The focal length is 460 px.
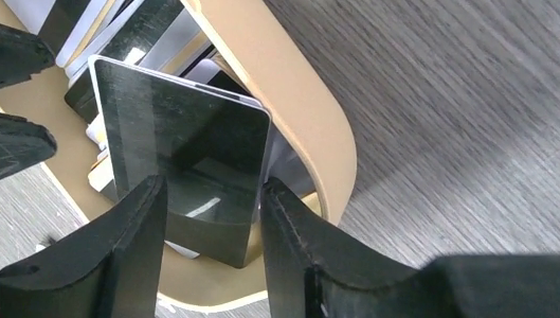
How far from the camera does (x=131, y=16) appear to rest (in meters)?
0.15

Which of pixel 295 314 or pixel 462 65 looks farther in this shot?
pixel 462 65

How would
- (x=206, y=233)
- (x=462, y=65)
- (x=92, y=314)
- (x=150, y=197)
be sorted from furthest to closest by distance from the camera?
(x=206, y=233)
(x=462, y=65)
(x=150, y=197)
(x=92, y=314)

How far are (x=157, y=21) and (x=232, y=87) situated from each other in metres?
0.04

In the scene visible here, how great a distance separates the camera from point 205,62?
0.461 feet

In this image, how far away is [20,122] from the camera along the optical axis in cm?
12.3

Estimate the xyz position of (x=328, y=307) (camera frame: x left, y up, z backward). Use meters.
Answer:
(-0.006, -0.019, -0.061)

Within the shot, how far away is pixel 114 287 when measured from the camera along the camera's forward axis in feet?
0.24

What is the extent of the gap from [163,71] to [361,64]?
0.220 feet

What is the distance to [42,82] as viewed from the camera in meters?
0.18

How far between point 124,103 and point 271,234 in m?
0.06

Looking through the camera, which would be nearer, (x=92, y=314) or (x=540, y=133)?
(x=92, y=314)

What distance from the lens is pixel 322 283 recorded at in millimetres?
66

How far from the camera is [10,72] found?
14.7 cm

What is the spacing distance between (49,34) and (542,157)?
181mm

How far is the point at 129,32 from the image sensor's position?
157 millimetres

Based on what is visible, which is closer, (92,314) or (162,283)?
(92,314)

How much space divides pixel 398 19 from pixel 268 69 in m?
0.04

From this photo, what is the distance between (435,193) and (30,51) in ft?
0.48

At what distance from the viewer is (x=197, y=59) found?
5.73 inches

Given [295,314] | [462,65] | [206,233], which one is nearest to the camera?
[295,314]

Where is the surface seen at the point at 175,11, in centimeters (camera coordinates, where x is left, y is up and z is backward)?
(3.4, 4.9, -14.5)

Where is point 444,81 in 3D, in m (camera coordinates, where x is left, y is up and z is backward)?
(-0.049, 0.024, -0.144)
